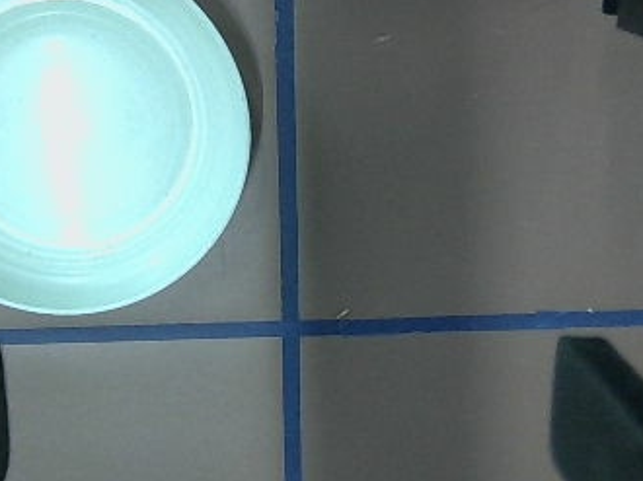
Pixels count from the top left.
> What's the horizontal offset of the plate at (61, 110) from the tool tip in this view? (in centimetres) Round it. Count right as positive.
-10
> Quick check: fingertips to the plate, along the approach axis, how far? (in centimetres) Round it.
32
